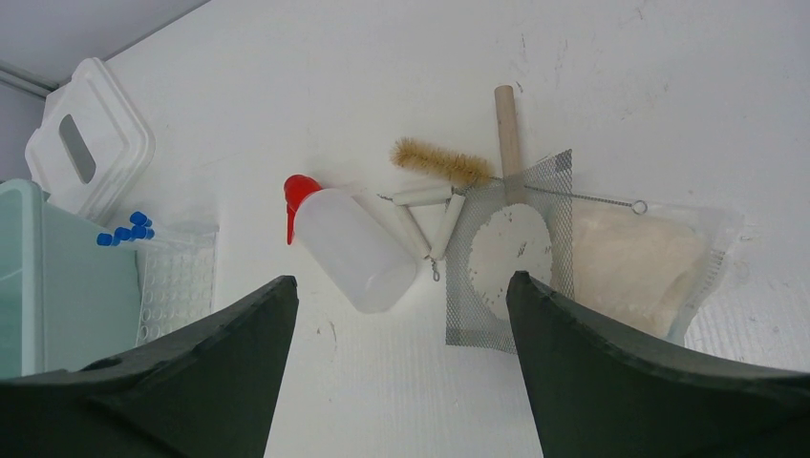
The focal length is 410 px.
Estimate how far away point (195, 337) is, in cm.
8.8
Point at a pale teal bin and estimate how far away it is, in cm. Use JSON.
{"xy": [69, 279], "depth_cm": 39.0}
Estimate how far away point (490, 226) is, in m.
0.314
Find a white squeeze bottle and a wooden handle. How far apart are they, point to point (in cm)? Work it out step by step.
White squeeze bottle: pixel (367, 262), depth ≈ 31.2 cm
Wooden handle: pixel (504, 94), depth ≈ 31.6 cm
Gap in the image plane ≈ 16.6 cm
Depth gap = 31.6 - 31.2 = 0.4 cm
Distance = sqrt(gap in the image plane^2 + depth gap^2) = sqrt(16.6^2 + 0.4^2) = 16.6 cm
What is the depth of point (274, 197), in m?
0.437
